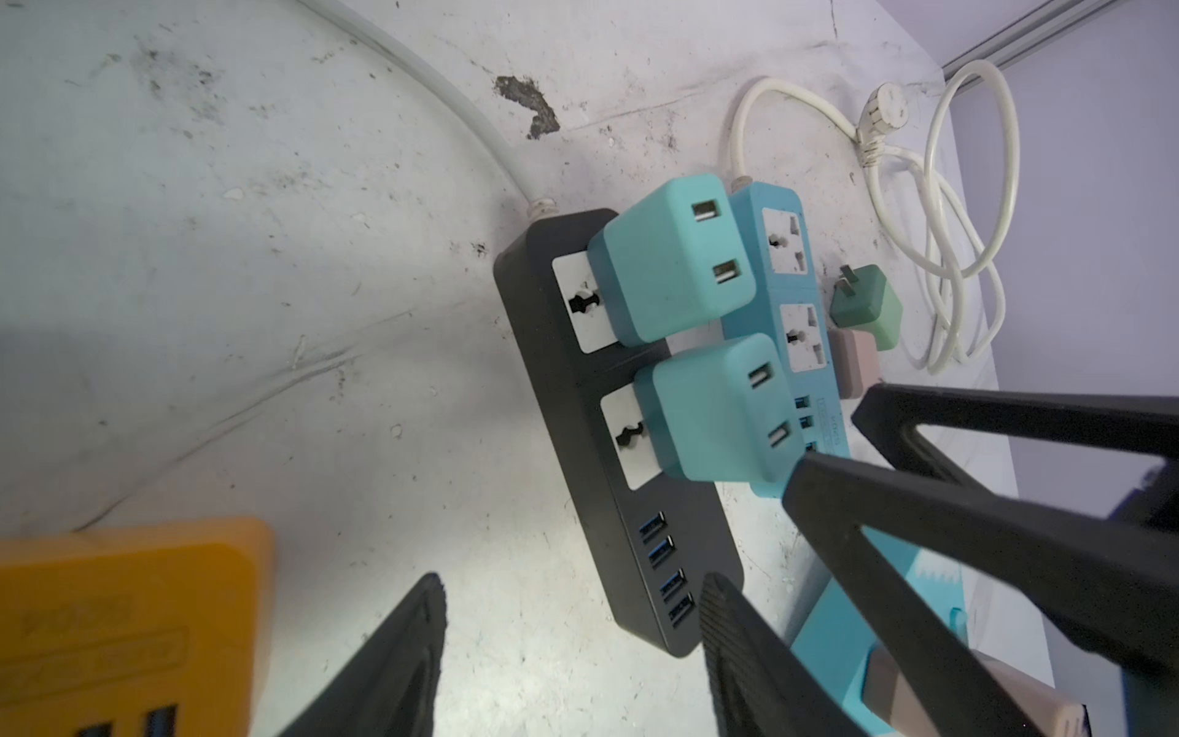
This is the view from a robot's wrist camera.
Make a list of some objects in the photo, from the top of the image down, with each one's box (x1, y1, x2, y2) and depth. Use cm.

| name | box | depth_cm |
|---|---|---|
| teal usb charger | [587, 174, 756, 347] | 12.3 |
| blue power strip | [722, 182, 850, 498] | 21.9 |
| black power strip | [494, 209, 743, 657] | 15.2 |
| green plug adapter | [830, 264, 903, 351] | 28.3 |
| teal usb charger | [634, 334, 804, 483] | 12.7 |

